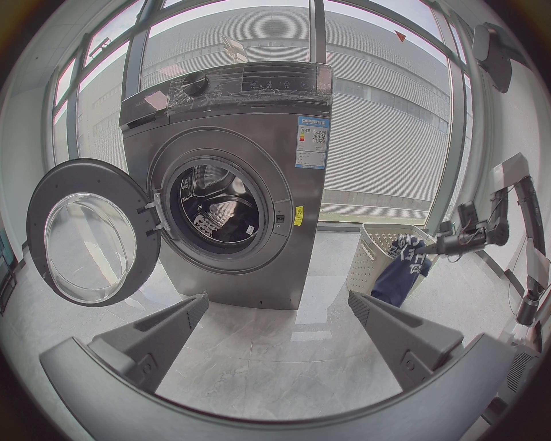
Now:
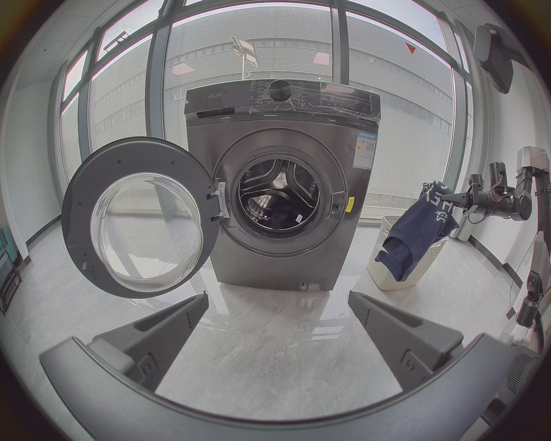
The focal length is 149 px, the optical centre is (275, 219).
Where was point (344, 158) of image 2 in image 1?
[282, 156]
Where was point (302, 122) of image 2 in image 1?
[223, 117]
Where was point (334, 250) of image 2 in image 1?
[289, 269]
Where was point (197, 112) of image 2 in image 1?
[127, 123]
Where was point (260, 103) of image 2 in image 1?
[176, 103]
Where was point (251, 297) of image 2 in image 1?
[208, 312]
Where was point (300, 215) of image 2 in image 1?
[250, 226]
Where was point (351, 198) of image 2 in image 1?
[299, 208]
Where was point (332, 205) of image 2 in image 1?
[276, 217]
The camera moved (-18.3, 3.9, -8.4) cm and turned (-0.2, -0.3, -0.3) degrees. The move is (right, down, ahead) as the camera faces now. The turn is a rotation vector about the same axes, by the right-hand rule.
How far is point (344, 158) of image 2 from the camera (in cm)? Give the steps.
Match in image 1: (282, 156)
Lens distortion: too large to triangulate
Estimated depth ≈ 39.5 cm
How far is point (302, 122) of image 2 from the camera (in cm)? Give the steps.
Match in image 1: (223, 117)
Lens distortion: too large to triangulate
Estimated depth ≈ 35.7 cm
